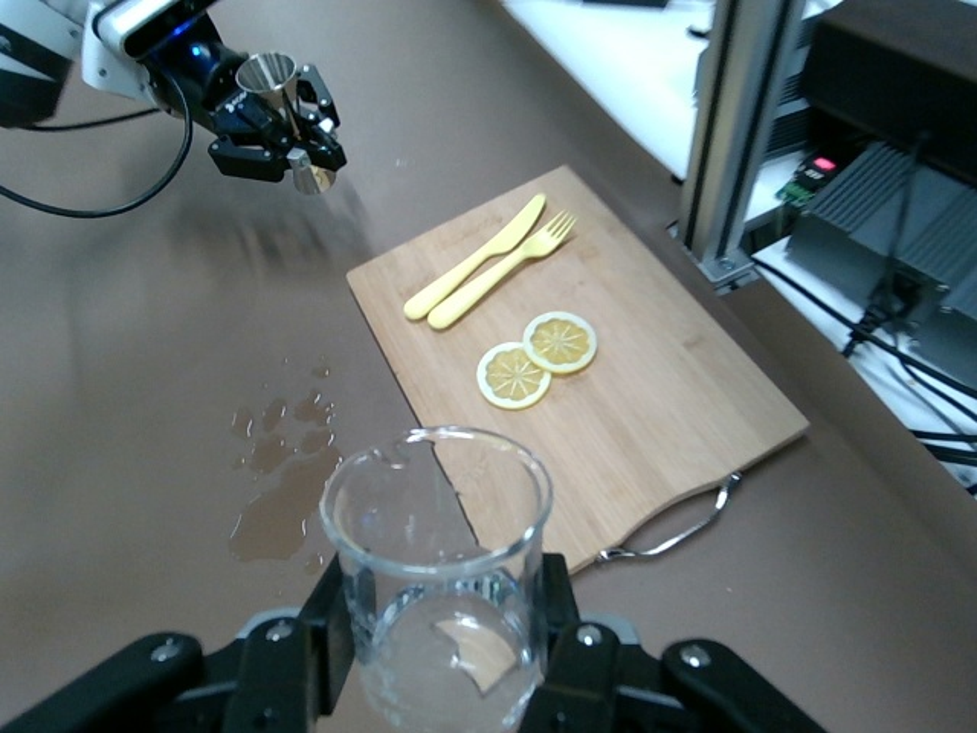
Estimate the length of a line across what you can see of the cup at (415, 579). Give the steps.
Real size ≈ 4.5 cm
Edge pixels: (344, 579), (541, 579)
Apparent size = 541 - 344 = 197 px
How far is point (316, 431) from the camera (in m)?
0.48
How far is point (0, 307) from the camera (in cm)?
62.0
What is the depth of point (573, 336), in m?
0.47
